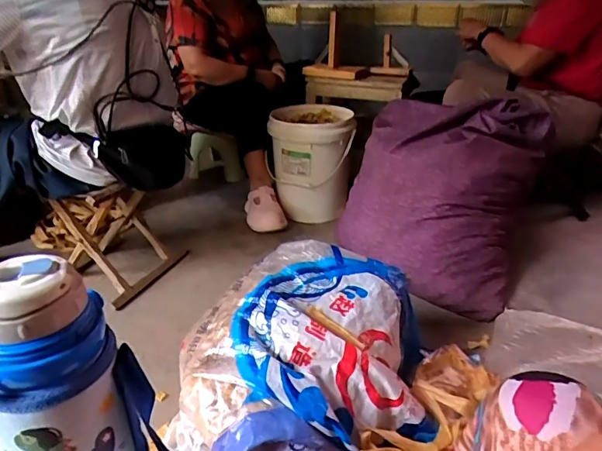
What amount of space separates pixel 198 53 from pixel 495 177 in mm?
1056

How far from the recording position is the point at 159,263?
132.5 centimetres

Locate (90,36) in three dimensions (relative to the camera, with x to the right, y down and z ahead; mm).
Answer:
(-436, -391, 954)

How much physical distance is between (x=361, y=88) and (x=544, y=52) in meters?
0.59

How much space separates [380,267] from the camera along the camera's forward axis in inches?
34.17

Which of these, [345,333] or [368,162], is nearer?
[345,333]

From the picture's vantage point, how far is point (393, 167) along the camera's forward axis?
1141 mm

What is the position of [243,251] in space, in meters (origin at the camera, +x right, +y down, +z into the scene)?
(-0.179, 0.081, 1.443)

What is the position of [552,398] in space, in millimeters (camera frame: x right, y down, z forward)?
(203, 140, 372)

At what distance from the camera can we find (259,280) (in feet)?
2.69

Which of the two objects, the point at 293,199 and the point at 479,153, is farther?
the point at 293,199

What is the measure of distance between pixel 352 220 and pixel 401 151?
227 mm

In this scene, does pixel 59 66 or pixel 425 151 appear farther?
pixel 425 151

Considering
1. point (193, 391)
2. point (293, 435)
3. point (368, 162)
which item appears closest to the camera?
point (293, 435)

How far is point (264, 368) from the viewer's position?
66.3cm

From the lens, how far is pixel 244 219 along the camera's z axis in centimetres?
155.2

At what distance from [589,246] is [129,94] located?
1410 millimetres

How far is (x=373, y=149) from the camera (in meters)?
1.26

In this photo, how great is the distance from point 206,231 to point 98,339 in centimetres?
118.0

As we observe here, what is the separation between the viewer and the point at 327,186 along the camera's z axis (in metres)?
1.49

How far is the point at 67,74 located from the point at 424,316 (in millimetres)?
963

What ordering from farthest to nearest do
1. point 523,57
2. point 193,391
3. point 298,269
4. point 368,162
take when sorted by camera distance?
point 523,57, point 368,162, point 298,269, point 193,391

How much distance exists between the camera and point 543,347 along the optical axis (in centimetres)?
99.7
